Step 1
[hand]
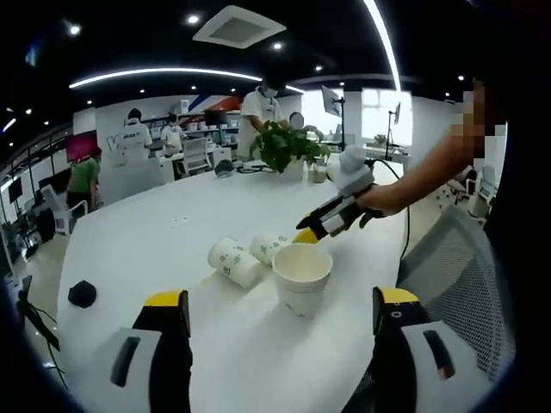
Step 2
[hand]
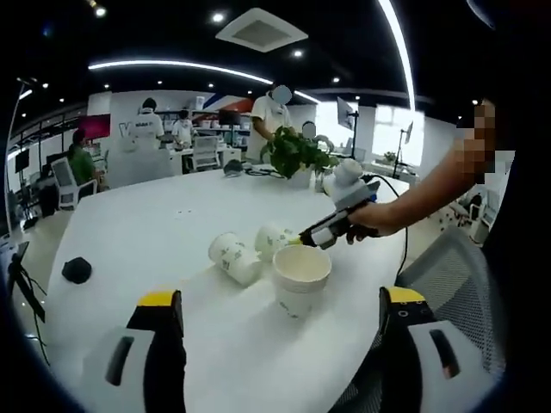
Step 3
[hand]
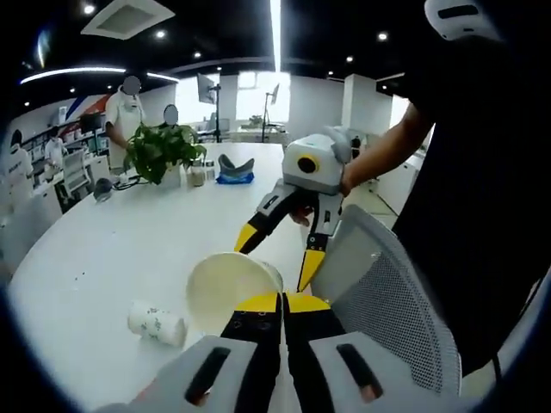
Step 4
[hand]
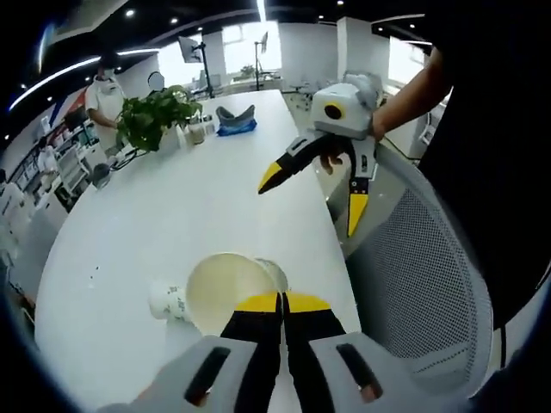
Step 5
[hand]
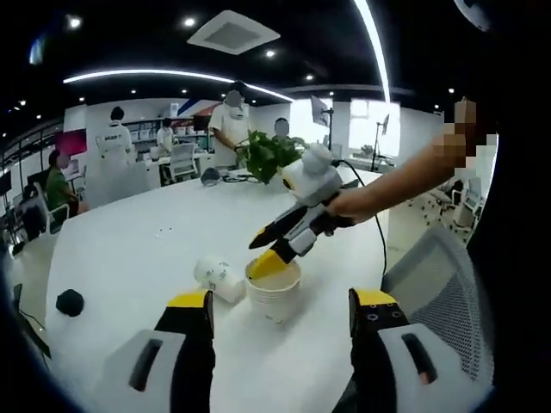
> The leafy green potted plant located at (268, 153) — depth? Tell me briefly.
Close to 31.4 inches.
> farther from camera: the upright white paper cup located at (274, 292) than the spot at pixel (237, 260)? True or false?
false
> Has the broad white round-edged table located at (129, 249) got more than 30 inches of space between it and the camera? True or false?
false
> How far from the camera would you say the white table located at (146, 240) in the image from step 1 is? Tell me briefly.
Approximately 16.4 inches.
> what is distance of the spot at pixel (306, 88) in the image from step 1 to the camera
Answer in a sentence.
It's about 209.0 inches away.
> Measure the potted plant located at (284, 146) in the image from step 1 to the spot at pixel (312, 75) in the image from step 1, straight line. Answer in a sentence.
The distance is about 207.0 inches.
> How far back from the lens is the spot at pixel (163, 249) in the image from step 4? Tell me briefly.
Roughly 13.0 inches from the viewpoint.
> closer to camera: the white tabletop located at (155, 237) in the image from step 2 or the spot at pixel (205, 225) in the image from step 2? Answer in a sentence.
The white tabletop located at (155, 237) in the image from step 2 is in front.
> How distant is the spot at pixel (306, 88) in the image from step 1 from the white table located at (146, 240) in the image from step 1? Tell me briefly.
258.3 inches or so.
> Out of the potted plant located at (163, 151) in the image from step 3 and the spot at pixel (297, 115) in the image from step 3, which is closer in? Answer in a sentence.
The potted plant located at (163, 151) in the image from step 3 is nearer.
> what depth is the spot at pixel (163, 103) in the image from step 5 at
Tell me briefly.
150.8 inches or so.
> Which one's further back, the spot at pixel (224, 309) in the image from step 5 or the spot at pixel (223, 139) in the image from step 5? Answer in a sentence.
The spot at pixel (223, 139) in the image from step 5 is deeper.
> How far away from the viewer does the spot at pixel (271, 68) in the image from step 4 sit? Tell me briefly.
Maybe 159.8 inches.
